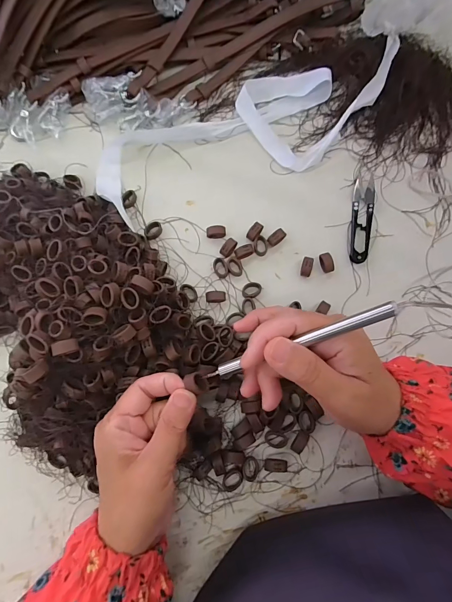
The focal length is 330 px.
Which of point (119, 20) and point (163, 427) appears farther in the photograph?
point (119, 20)

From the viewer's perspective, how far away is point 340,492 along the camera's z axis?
30.4 cm

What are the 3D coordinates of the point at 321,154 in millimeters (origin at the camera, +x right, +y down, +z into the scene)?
(108, -167, 376)

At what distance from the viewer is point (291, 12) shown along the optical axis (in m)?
0.388

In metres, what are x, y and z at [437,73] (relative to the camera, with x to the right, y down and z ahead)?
(0.240, -0.258, 0.375)

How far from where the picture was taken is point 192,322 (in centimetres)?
34.0

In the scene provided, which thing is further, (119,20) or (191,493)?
(119,20)

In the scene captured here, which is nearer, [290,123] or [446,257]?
[446,257]

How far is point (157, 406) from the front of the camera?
25.6cm

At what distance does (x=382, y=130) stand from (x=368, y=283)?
182mm

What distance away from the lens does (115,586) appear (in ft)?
0.719

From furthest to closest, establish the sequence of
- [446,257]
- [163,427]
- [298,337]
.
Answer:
[446,257]
[163,427]
[298,337]

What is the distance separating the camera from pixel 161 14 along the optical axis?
1.303 ft

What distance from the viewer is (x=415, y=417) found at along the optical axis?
0.227 metres

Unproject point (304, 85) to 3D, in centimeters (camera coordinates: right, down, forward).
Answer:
(9.2, -25.2, 38.6)

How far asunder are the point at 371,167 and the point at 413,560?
361 millimetres

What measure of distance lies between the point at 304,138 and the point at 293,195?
2.86 inches

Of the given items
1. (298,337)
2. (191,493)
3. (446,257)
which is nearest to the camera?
(298,337)

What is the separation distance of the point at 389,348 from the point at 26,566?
0.397 metres

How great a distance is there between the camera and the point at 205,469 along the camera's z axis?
30.2cm

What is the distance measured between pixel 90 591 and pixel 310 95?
0.500 m

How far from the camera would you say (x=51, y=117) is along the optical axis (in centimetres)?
39.4

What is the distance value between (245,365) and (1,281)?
0.270m
